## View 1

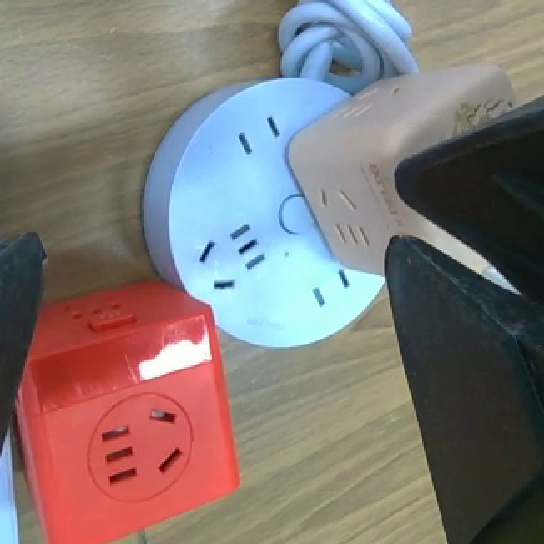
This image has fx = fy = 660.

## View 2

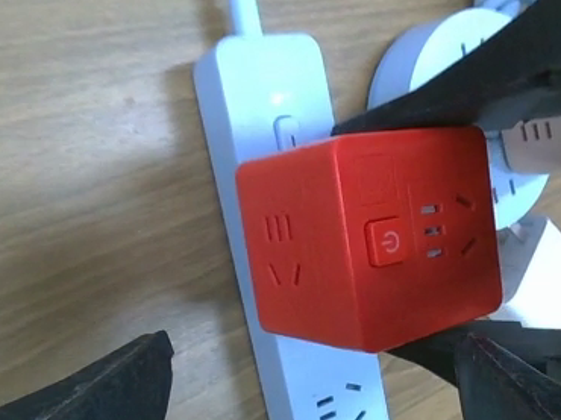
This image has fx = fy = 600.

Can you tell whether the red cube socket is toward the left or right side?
right
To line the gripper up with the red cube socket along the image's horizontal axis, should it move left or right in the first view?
left
